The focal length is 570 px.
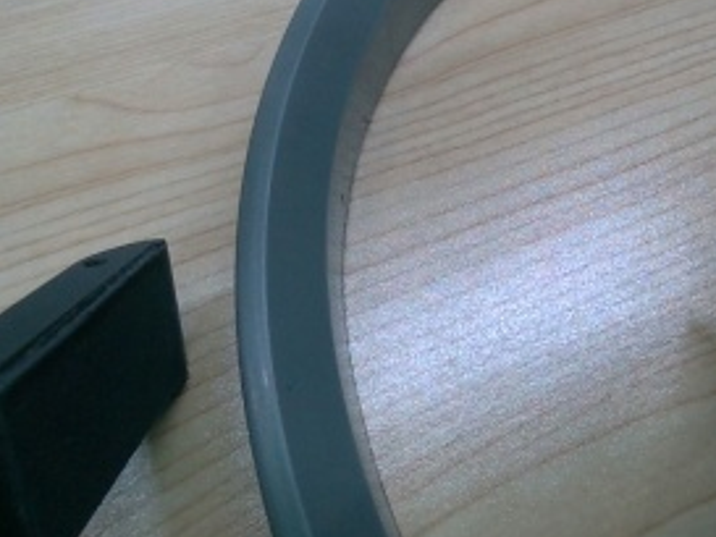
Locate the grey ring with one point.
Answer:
(289, 352)

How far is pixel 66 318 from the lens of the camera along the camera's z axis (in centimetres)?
6.7

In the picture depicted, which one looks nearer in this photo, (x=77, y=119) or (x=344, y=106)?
(x=344, y=106)

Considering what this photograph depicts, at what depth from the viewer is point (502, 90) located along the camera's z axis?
0.116 meters

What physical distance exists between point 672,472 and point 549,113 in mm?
71

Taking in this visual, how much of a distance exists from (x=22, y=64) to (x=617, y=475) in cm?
14.2

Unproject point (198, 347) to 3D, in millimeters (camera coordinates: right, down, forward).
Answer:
(-27, 13, 101)

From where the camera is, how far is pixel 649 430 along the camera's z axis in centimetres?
8.7

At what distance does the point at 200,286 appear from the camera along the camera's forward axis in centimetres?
10.5

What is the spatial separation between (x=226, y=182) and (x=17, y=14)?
0.223ft

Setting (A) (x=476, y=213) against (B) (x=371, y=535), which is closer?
(B) (x=371, y=535)

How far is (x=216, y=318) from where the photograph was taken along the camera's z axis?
4.03 inches

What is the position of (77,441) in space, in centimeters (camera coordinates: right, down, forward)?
(-3.1, 1.9, 6.7)

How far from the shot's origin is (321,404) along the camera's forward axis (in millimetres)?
76

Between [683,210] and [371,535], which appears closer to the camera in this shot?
[371,535]

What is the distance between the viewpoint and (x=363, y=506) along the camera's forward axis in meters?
0.072

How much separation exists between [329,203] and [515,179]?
4.0 centimetres

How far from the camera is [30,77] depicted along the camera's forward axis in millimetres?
128
